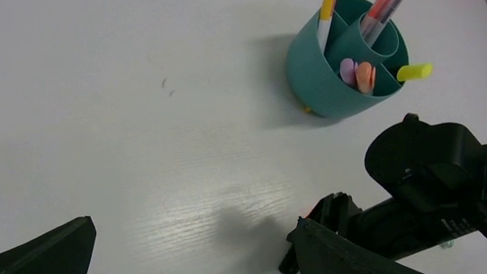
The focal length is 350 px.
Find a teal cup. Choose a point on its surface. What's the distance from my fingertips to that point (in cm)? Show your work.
Where the fingertips would meet: at (190, 226), depth ≈ 14.9 cm
Teal cup: at (312, 73), depth ≈ 45.3 cm
Forward = object depth − fingertip depth = 45.3 − 14.9 = 30.4 cm
Right of the fingertips ≈ 14.3 cm
Down from the fingertips ≈ -15.9 cm
Total distance = √(forward² + right² + down²) = √(30.4² + 14.3² + (-15.9)²) = 37.2 cm
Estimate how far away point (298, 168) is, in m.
0.489
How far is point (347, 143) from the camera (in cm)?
52.8
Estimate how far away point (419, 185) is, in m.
0.270
